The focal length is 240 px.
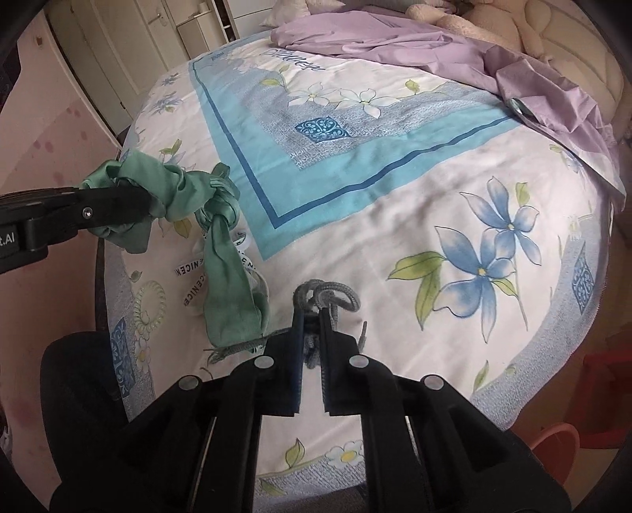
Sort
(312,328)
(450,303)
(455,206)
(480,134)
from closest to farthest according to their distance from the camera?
1. (312,328)
2. (450,303)
3. (455,206)
4. (480,134)

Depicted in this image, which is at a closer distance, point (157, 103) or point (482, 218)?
point (482, 218)

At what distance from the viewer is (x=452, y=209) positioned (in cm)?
22.6

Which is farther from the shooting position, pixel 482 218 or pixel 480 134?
pixel 480 134

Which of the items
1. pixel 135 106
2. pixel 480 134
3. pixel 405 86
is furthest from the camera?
pixel 135 106

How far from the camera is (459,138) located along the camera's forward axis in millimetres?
299

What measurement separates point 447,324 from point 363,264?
3.63 inches

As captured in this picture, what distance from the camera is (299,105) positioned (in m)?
0.402

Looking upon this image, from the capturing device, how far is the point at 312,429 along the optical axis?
0.520 ft

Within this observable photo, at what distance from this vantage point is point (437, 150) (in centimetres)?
28.9

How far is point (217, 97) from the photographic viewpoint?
1.650 ft

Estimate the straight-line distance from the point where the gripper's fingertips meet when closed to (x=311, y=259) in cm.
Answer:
10.4

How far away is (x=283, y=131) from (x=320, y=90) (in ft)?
0.575

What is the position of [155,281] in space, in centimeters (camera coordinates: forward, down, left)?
(25.7, 3.4, 19.2)

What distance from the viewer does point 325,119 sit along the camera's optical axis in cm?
36.0

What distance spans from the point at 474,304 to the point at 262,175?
0.284m

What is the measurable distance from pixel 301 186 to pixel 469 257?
20.2 cm

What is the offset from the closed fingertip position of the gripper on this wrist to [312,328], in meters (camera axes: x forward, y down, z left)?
(-0.013, 0.000, 0.000)

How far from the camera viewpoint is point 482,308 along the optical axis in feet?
0.591

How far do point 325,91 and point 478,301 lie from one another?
1.518 ft

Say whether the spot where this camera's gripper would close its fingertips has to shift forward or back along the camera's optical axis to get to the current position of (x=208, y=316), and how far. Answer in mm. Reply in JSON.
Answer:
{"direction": "forward", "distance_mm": 38}

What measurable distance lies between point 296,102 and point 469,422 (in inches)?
20.03

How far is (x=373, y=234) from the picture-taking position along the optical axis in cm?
23.4

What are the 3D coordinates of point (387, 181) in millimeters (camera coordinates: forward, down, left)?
(271, -87, -91)

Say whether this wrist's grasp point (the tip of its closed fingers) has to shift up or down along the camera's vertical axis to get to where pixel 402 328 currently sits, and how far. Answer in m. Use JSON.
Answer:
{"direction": "down", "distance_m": 0.023}

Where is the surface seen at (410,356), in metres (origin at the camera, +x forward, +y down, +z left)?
(0.170, 0.081, -0.079)

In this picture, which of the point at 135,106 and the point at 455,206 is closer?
the point at 455,206
